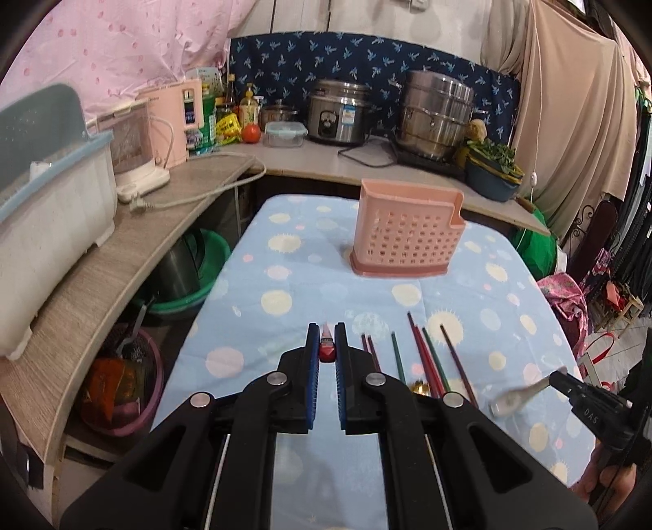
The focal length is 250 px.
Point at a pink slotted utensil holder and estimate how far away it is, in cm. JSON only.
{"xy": [408, 227], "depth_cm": 36.7}
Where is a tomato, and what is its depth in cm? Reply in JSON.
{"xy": [252, 131], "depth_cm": 81.6}
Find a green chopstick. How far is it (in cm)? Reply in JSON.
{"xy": [444, 381], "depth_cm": 27.4}
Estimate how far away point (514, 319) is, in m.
0.358
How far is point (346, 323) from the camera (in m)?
0.342
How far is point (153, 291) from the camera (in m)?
0.498
